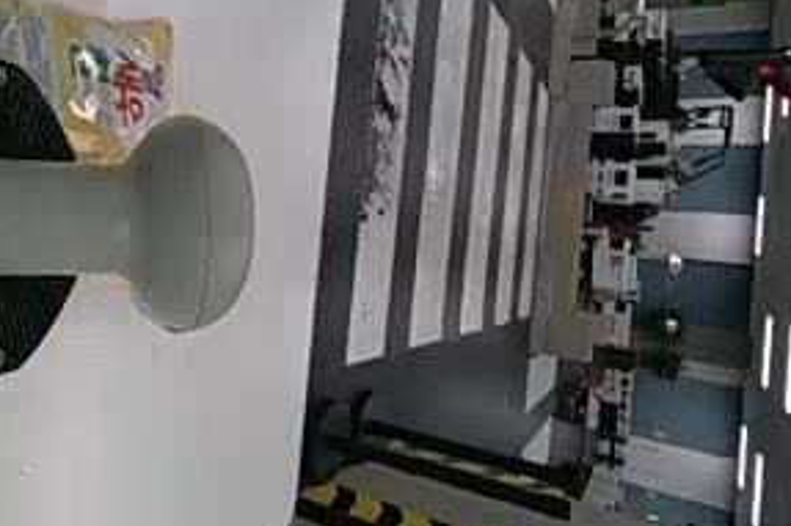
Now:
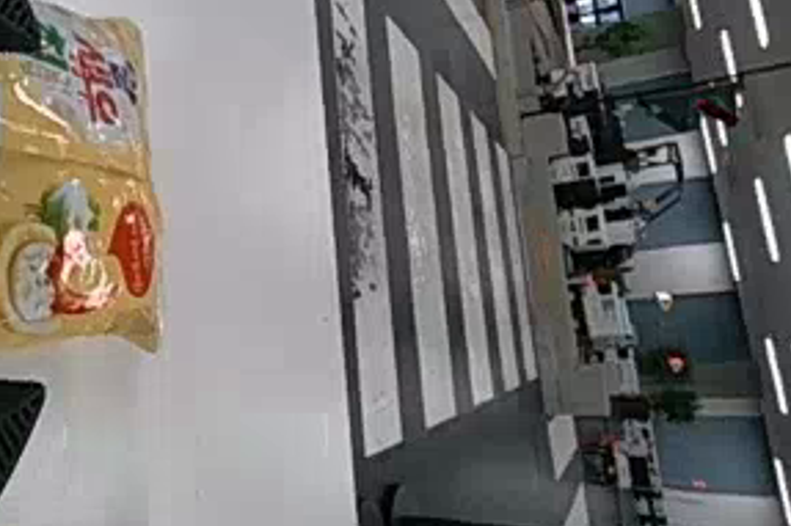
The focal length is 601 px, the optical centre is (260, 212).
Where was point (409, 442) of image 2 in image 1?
[389, 357]
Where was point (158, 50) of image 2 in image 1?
[186, 26]
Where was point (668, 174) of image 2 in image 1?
[715, 139]
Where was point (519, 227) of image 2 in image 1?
[545, 171]
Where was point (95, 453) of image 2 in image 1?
[97, 346]
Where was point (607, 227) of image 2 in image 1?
[636, 183]
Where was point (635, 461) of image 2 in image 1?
[606, 406]
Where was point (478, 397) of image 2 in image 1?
[465, 327]
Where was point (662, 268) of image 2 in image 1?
[683, 232]
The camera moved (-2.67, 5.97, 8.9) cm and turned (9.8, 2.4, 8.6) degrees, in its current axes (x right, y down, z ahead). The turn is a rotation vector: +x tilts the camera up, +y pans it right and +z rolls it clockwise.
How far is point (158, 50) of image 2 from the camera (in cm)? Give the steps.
In image 1: (186, 26)
Lens distortion: small
With the camera's turn undone = (186, 26) rotated by (-9.8, -2.4, -8.6) degrees = (145, 147)
Parallax in y = 147 - 50 = 97 px
Pixels from centre = 147 - 212 = -65 px
Depth = (focal length * move down - pixels from centre * move ahead) / parallax = (601 * 5.97 - (-65) * 8.9) / 97 = (3587.97 - (-578.5)) / 97 = 4166.47 / 97 = 43.0 cm
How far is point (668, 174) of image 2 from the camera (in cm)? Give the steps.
In image 1: (715, 139)
Lens distortion: small
With the camera's turn undone = (715, 139) rotated by (-9.8, -2.4, -8.6) degrees = (663, 180)
Parallax in y = 180 - 174 = 6 px, too small to triangulate
Depth ≈ 1172.5 cm
